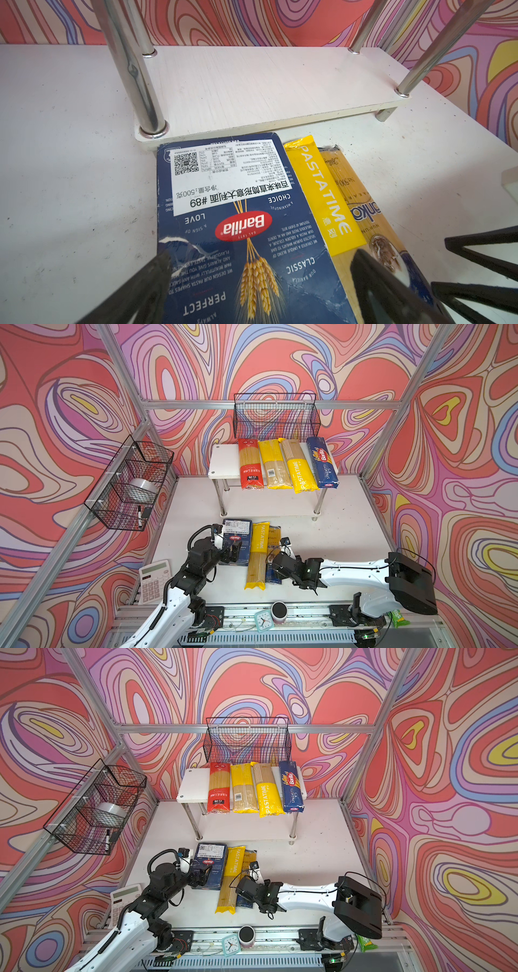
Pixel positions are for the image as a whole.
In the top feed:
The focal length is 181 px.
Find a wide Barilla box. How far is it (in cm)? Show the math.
Position in the image: (238, 238)
Opposite edges: (157, 239), (317, 227)
Apparent span = √((317 - 157)² + (239 - 227)²) = 160 px
Real span ≈ 13.9 cm
Distance = focal length · real span / apparent span = 181 · 13.9 / 160 = 15.7 cm
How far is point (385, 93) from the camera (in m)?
0.364
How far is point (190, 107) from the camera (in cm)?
23.9
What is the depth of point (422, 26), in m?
0.615
